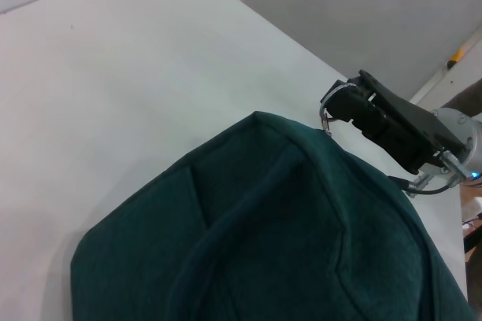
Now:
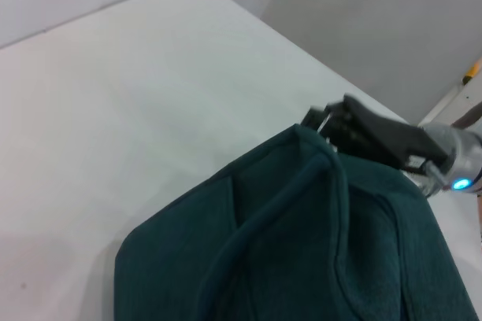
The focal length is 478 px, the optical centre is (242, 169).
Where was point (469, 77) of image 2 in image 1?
[454, 61]
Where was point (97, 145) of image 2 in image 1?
[58, 131]
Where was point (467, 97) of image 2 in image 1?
[451, 82]
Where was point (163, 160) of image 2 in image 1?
[131, 146]
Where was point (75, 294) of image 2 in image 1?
[28, 294]
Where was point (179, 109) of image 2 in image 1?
[151, 92]
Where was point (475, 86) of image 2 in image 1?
[460, 70]
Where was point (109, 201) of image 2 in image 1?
[70, 192]
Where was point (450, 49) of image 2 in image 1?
[436, 31]
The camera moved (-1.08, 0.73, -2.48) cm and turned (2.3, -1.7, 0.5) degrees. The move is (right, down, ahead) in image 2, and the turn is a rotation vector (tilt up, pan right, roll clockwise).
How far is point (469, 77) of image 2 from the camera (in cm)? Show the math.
Same point in image 1: (454, 61)
Lens distortion: small
With the camera's turn undone = (454, 61) rotated by (-2.3, 1.7, -0.5) degrees = (468, 78)
Disparity in x = 468 - 469 = -1 px, too small to triangulate
Depth ≈ 160.8 cm
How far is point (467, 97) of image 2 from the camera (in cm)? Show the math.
Same point in image 1: (451, 82)
Lens distortion: small
With the camera's turn undone = (451, 82) rotated by (-2.3, 1.7, -0.5) degrees = (466, 99)
Disparity in y = 99 - 97 = 2 px, too small to triangulate
Depth ≈ 160.0 cm
